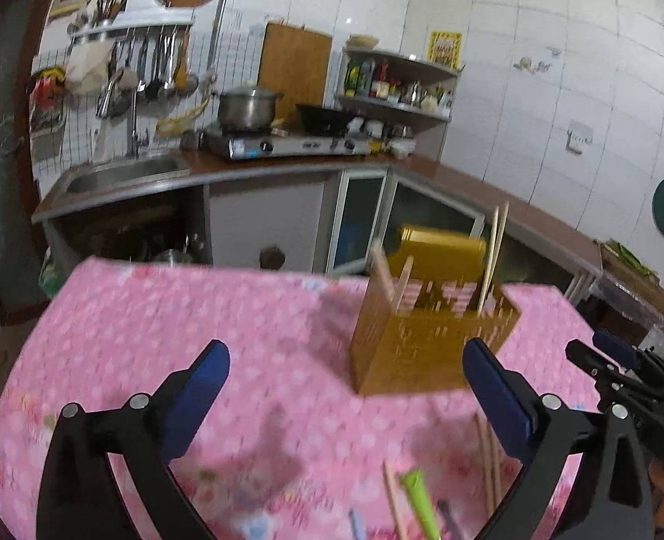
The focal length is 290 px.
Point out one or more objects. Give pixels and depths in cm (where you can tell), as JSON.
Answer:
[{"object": "pink floral tablecloth", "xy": [183, 329], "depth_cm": 32.3}, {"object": "blue-handled utensil", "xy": [361, 537]}, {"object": "sink", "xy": [123, 176], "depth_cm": 75.8}, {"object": "green-handled utensil", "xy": [421, 500], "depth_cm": 18.7}, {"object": "yellow perforated utensil holder", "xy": [419, 343], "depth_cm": 24.8}, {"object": "pot", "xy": [248, 107], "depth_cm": 94.7}]

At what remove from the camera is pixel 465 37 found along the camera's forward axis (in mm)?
1218

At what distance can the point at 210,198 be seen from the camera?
920 millimetres

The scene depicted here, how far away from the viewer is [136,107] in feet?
2.917

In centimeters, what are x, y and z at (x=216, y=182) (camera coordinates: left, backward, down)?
(40.4, -90.7, -30.1)

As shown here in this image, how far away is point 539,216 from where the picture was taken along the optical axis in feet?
3.632

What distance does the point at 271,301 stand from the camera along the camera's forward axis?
1.300ft

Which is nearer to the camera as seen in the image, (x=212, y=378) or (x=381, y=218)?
(x=212, y=378)

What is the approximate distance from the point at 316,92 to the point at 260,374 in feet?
5.367

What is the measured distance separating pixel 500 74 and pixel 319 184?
4.262ft

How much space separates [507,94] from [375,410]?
177.6 centimetres

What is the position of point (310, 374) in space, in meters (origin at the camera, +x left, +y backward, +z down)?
(0.025, -0.308, 0.117)

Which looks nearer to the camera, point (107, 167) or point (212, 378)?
point (212, 378)

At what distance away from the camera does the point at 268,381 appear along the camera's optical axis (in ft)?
0.948

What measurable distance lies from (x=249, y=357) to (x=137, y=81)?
3.837ft

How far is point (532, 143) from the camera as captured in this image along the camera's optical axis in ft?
3.922

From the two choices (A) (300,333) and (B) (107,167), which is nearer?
(A) (300,333)

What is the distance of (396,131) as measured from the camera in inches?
67.17
